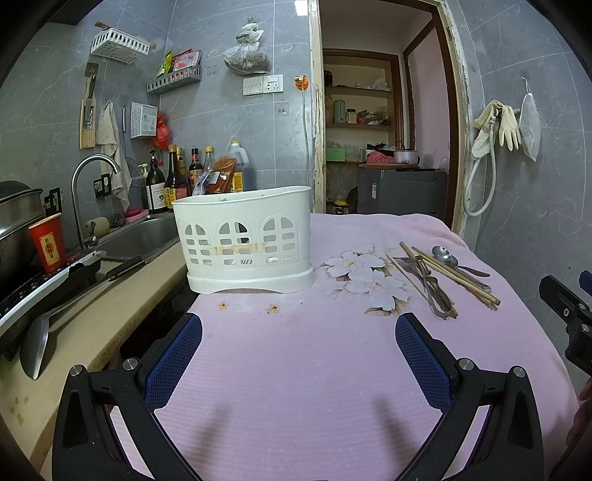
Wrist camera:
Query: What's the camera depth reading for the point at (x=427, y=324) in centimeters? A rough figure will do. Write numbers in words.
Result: Twenty-two centimetres
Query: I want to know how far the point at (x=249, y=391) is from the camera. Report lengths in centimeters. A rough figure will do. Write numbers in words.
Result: Sixteen centimetres
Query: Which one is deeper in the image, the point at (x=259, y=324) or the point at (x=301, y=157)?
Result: The point at (x=301, y=157)
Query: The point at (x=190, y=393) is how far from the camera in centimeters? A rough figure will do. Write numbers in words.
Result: Fifteen centimetres
